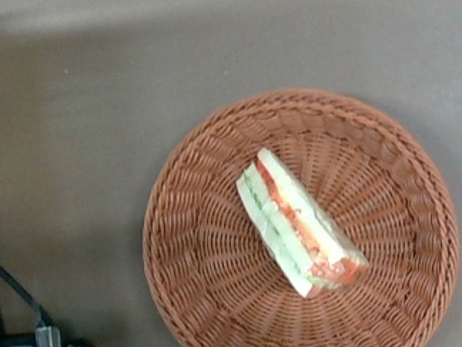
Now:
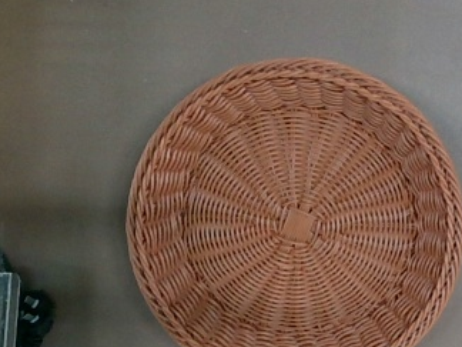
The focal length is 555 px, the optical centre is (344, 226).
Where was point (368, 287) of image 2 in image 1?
[377, 292]
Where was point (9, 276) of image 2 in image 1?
[48, 329]
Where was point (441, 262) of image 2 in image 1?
[439, 258]
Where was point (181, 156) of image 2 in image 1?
[185, 197]
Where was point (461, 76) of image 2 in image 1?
[433, 79]
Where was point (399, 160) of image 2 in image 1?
[387, 168]
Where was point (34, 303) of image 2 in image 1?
out of view
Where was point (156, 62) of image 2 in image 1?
[149, 114]
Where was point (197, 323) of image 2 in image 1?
out of view
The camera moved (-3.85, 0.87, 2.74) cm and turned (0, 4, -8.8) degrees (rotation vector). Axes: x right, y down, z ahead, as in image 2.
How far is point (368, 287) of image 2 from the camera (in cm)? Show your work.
In image 1: (377, 292)
Lens distortion: small
Corrected for the turn = (377, 292) rotated by (0, -4, 8.8) degrees = (328, 293)
Parallax in x = 328 - 368 = -40 px
Pixels from centre = 328 - 344 = -16 px
Depth = (focal length · move right - pixels from centre · move ahead) / parallax = (555 · (-3.85) - (-16) · 2.74) / (-40) = (-2136.75 - (-43.84)) / (-40) = -2092.91 / (-40) = 52.3 cm
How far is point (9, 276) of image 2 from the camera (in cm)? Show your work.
In image 1: (48, 329)
Lens distortion: small
Corrected for the turn = (48, 329) rotated by (0, -4, 8.8) degrees = (-17, 282)
Parallax in x = -17 - 9 = -26 px
Pixels from centre = -17 - 344 = -361 px
Depth = (focal length · move right - pixels from centre · move ahead) / parallax = (555 · (-3.85) - (-361) · 2.74) / (-26) = (-2136.75 - (-989.14)) / (-26) = -1147.61 / (-26) = 44.1 cm
